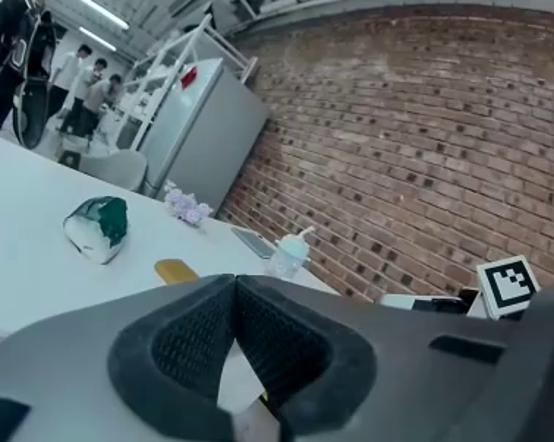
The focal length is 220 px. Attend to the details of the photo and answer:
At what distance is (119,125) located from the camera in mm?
1877

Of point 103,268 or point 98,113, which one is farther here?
point 98,113

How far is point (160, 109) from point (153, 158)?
45.5cm

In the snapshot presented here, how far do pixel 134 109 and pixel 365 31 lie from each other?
6.912ft

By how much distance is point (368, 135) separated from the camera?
1124 millimetres

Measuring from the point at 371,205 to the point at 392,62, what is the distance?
2.892 ft

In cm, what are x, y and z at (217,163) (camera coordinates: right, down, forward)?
(-37.3, -36.2, 133.3)

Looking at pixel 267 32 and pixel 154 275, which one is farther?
pixel 267 32

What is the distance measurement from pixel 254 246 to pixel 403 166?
79.3 cm

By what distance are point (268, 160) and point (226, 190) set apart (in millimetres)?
367

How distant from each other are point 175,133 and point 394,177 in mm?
1177

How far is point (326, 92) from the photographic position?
130.6 cm

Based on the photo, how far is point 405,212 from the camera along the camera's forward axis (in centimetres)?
98.6

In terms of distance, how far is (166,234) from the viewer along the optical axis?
1.853ft

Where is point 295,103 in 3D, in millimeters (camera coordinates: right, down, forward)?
(155, -821, 1430)

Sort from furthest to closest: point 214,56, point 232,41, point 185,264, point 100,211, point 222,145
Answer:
point 232,41 > point 214,56 > point 222,145 > point 185,264 > point 100,211

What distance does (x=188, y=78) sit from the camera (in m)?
1.106

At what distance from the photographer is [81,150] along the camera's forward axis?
1757 mm

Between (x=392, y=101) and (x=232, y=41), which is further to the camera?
(x=232, y=41)

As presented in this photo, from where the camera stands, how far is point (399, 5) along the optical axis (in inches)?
41.10

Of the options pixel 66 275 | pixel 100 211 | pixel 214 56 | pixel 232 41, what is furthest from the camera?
pixel 232 41

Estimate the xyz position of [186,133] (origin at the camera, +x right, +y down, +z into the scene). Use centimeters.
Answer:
(-49.5, -47.6, 108.7)

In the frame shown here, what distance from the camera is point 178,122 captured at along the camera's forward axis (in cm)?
109.4
